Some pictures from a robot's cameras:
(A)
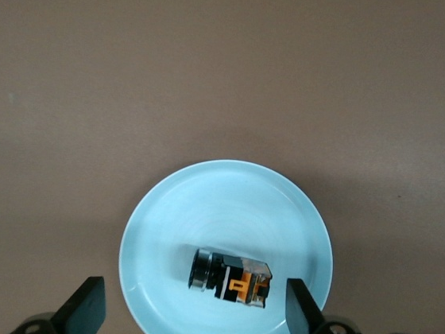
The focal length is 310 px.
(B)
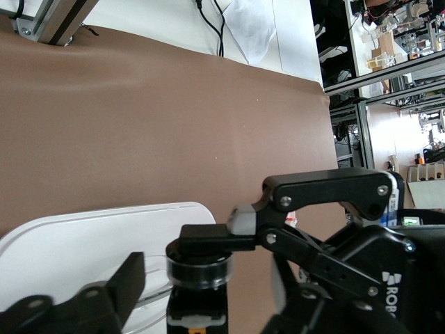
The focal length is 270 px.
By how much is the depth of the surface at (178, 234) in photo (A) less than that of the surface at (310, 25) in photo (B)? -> 101.4 cm.
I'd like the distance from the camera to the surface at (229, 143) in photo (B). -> 77.2 cm.
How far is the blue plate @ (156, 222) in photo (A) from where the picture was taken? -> 27.6 cm.
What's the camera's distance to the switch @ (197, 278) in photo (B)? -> 13.7 cm.
